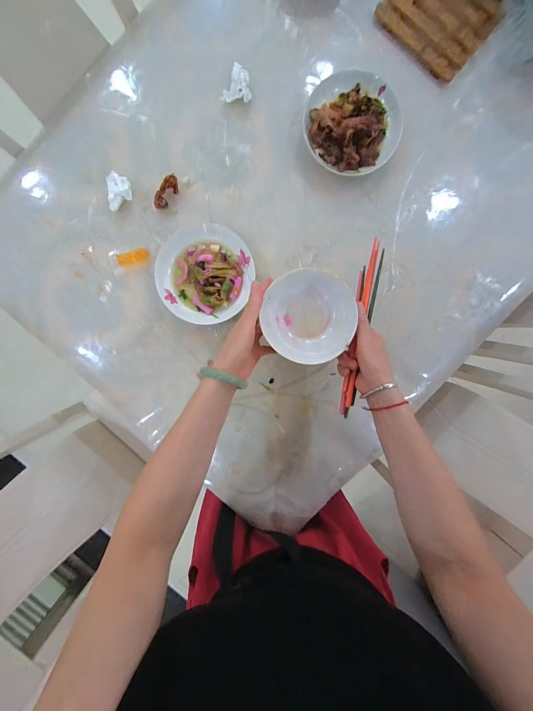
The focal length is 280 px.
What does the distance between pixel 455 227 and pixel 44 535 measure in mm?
997

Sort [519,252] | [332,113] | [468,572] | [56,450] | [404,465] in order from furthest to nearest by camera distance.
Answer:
1. [56,450]
2. [519,252]
3. [332,113]
4. [404,465]
5. [468,572]

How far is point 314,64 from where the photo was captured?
1.622 feet

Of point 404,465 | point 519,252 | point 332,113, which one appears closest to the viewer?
point 404,465

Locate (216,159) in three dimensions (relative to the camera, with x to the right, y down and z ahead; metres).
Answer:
(-0.090, -0.354, 0.504)

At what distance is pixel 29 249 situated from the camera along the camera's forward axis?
0.503 metres

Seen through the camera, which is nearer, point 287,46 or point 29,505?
point 287,46

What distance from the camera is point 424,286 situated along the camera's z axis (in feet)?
1.724

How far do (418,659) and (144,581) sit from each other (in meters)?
0.325

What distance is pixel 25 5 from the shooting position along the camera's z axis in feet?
1.412

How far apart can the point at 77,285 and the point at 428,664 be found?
73.5cm

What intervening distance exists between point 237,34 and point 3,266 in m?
0.579

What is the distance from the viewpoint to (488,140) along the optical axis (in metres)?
0.508

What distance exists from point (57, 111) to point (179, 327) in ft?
1.566

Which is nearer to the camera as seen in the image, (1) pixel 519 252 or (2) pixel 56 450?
(1) pixel 519 252

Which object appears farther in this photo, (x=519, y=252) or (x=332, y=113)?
(x=519, y=252)

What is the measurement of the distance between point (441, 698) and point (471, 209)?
0.690 m

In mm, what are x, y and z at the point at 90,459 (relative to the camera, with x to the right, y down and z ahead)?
(-454, 269, 718)

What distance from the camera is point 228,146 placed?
50.1cm

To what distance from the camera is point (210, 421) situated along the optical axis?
34.9 cm

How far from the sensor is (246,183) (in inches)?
19.95

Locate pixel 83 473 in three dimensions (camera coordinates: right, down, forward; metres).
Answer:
(-0.449, 0.288, 0.682)

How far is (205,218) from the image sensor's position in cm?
50.4
